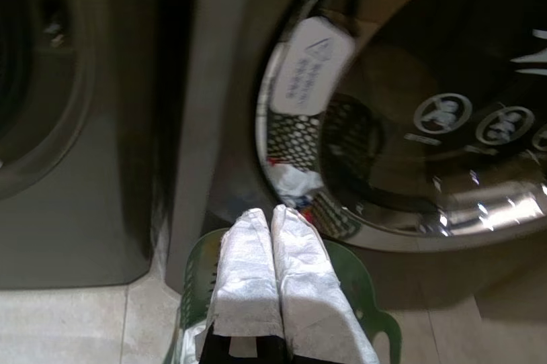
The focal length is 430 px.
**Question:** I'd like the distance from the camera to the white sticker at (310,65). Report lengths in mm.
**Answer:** 393 millimeters.

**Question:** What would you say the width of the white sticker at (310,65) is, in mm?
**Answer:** 57 millimeters.

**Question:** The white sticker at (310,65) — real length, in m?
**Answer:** 0.096 meters.

